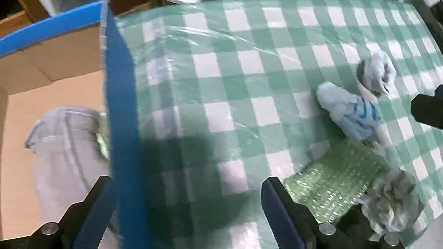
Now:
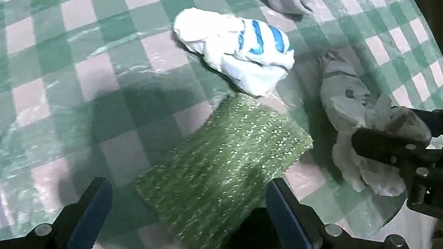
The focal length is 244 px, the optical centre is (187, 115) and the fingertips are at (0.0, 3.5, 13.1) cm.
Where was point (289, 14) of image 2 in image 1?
[373, 91]
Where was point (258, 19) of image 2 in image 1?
[360, 94]
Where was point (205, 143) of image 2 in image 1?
[330, 163]
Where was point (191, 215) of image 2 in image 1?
[323, 202]
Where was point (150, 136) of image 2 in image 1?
[297, 155]
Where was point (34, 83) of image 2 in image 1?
[221, 104]
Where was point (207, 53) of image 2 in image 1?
[334, 112]
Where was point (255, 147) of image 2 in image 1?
[358, 166]
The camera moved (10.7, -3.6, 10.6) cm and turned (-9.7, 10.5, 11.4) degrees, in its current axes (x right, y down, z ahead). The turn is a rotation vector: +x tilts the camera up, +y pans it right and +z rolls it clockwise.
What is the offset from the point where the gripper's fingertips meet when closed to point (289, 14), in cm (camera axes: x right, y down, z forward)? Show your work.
Match in image 1: (373, 91)
Lens distortion: too large to triangulate
Estimated depth ≈ 21.8 cm
Right of the camera ≈ 10.4 cm
Down from the camera ≈ -10.3 cm
From the fingertips = (right, down, depth) - fingertips = (10.4, -10.3, 21.8) - (0.0, 3.5, 13.1) = (10.4, -13.8, 8.7) cm
If I closed now, would that point be between the fingertips? no
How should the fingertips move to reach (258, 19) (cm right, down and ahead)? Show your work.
Match in image 1: (360, 94)
Lens distortion: too large to triangulate
Estimated depth ≈ 21.3 cm
Right of the camera ≈ 6.8 cm
Down from the camera ≈ -9.2 cm
From the fingertips = (right, down, depth) - fingertips = (6.8, -9.2, 21.3) - (0.0, 3.5, 13.1) = (6.8, -12.7, 8.2) cm
If I closed now, would that point be between the fingertips? no
